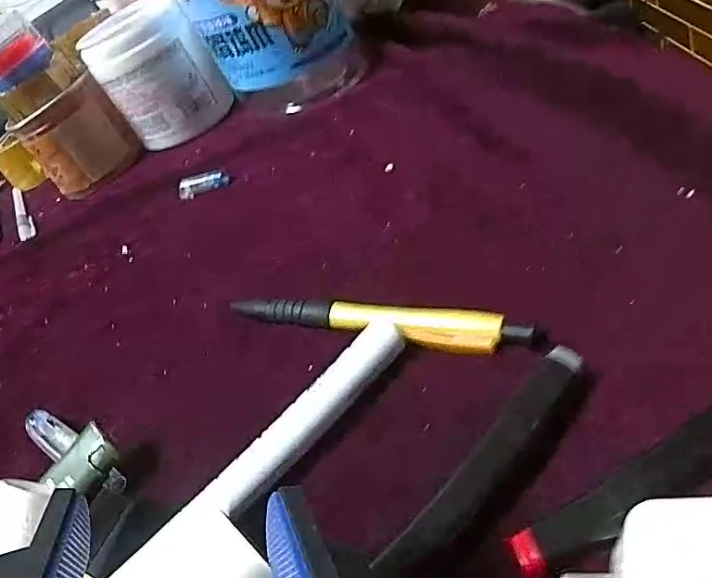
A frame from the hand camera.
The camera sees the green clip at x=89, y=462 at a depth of 18.4 cm.
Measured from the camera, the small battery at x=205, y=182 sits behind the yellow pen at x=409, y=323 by 13.3 cm.
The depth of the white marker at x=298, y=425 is 18.2 cm.
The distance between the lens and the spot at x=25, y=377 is 26.8 cm.
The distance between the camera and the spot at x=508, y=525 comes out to 14.8 cm.
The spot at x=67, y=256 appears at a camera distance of 34.9 cm.
